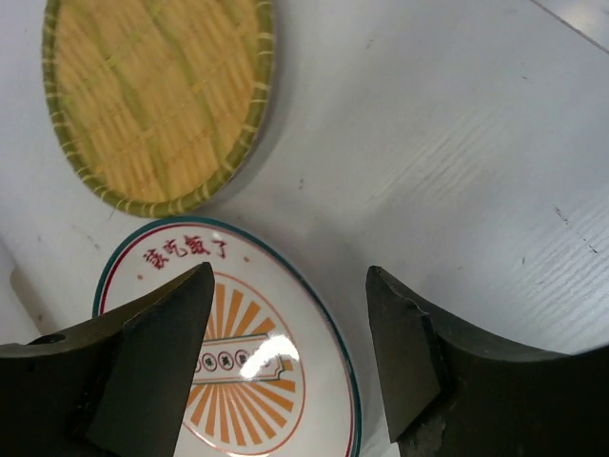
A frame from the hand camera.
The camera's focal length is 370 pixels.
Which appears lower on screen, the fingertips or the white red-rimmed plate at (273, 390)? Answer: the white red-rimmed plate at (273, 390)
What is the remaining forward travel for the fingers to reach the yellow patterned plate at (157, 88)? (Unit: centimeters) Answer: about 12.5cm
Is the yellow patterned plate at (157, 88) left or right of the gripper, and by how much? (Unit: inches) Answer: left: 3.2in
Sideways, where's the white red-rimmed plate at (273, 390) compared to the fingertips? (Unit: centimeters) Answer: left: 1.2cm
